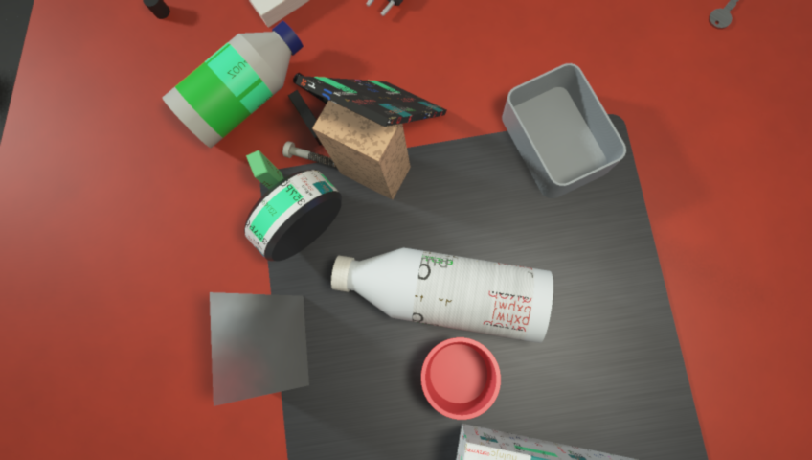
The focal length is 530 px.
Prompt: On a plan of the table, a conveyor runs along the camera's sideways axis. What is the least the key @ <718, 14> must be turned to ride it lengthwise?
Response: 59°

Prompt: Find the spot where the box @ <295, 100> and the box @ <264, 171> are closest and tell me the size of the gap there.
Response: 5 centimetres

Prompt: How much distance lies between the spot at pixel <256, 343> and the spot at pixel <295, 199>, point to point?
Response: 12 centimetres

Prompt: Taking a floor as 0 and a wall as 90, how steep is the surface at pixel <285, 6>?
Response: 89°

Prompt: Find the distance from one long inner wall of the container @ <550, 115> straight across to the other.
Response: 7 centimetres

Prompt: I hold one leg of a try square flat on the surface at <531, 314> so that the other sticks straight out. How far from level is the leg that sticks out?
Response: 71°

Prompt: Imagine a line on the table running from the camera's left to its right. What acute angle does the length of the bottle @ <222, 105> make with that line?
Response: 42°

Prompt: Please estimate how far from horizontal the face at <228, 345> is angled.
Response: 68°

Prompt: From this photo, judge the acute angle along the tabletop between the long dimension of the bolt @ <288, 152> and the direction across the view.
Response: 17°

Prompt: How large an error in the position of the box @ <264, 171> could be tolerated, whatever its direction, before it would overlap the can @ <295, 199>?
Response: 2 centimetres

